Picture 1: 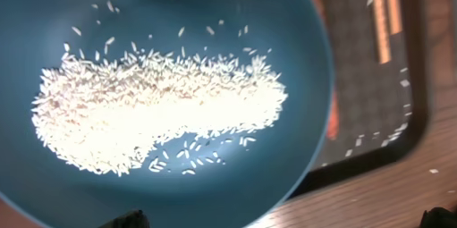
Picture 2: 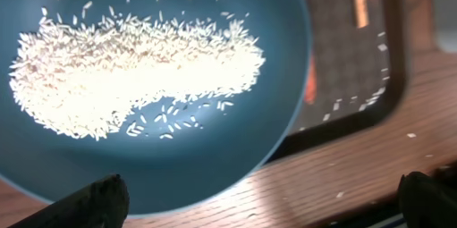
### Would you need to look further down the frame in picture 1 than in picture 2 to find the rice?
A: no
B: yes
B

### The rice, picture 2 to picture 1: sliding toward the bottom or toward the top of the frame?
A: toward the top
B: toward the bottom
B

